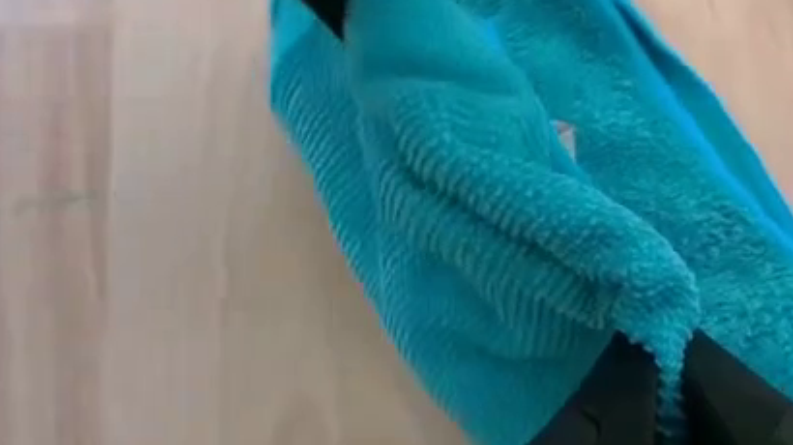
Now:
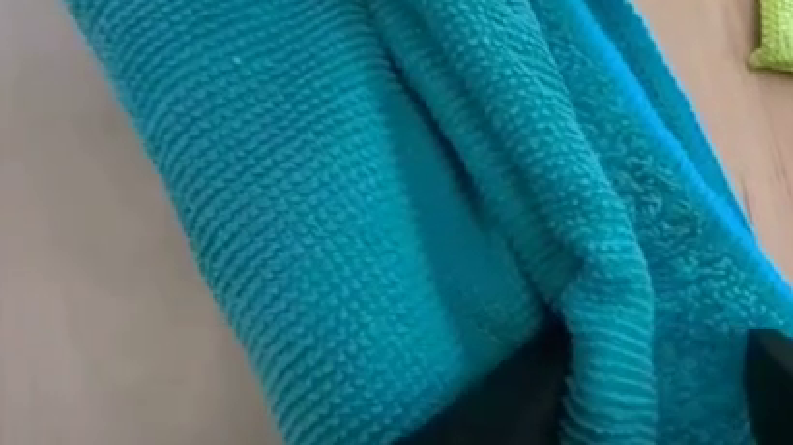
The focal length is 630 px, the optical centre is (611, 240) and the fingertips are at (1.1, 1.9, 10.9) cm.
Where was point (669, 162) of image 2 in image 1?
[744, 203]
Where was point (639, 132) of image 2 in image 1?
[719, 183]
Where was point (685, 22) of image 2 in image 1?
[775, 94]
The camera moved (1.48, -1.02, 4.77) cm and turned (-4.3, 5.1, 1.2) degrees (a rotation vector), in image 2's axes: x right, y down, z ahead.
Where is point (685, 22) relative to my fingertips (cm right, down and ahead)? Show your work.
Match in image 1: (775, 94)
Lens distortion: small
With the camera's turn undone = (775, 94) rotated by (4.3, -5.1, -1.2) degrees = (715, 44)
Shift in x = 715 - 685 = 30 px
Pixels from centre = 715 - 611 = 104 px
Depth = (focal length * move right - pixels from centre * move ahead) / shift = (630 * 1.48 - 104 * 4.77) / 30 = (932.4 - 496.08) / 30 = 436.32 / 30 = 14.5 cm
Right of the camera = (x - centre x) * depth / focal length = (685 - 611) * 14.5 / 630 = 1.7 cm
Down from the camera = (y - centre y) * depth / focal length = (22 - 240) * 14.5 / 630 = -5.0 cm
From the fingertips = (right, down, depth) - fingertips = (1.7, -5.0, 14.5) - (1.1, 1.9, 10.9) = (0.6, -6.9, 3.6) cm
Between the fingers? no
